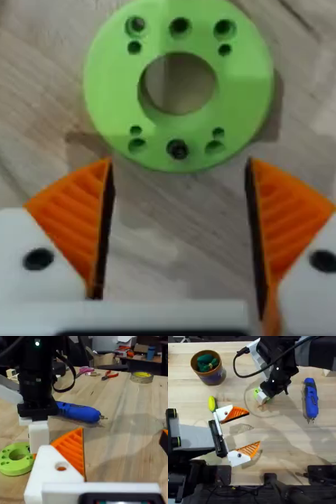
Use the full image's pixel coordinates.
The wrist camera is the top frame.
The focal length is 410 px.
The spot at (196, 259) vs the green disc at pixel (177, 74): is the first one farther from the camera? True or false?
True
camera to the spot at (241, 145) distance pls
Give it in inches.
8 inches.
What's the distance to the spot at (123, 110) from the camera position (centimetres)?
19 centimetres.
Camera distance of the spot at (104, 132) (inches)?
Estimated at 8 inches.
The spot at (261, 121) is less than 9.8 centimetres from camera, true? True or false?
False
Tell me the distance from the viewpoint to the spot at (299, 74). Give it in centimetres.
Its depth is about 20 centimetres.
